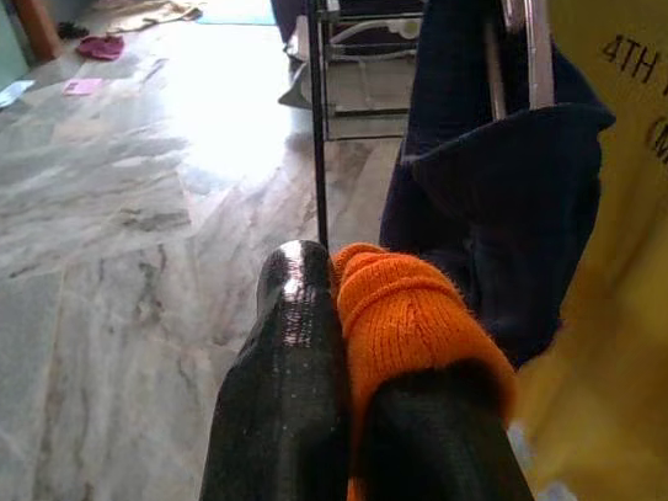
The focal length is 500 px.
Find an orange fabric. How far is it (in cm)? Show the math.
Position in the image: (407, 314)
Opposite edges: (347, 347), (484, 333)
Span in pixels = sqrt((484 - 347)^2 + (347 - 333)^2) = 138 px
Physical span: about 1.7 cm
Depth = focal length * physical span / span in pixels = 500 * 1.7 / 138 = 6.2 cm
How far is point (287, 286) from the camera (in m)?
0.07
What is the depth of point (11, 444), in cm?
83.9
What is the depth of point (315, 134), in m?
0.81
